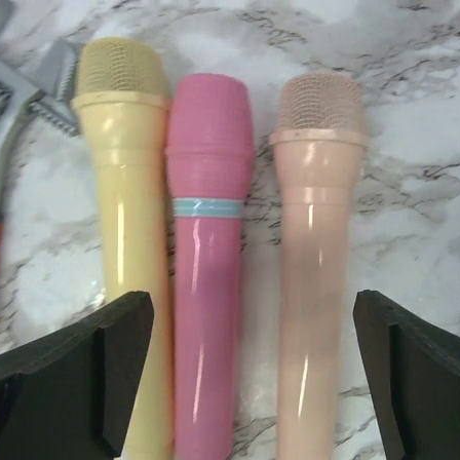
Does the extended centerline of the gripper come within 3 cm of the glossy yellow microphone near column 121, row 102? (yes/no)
no
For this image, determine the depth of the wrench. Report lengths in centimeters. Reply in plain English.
Around 22.9 cm.
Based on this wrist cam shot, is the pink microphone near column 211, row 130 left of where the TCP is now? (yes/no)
yes
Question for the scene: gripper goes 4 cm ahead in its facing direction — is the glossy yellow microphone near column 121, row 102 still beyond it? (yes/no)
yes
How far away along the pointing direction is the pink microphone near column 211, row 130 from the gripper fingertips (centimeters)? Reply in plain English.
8.6 cm forward.
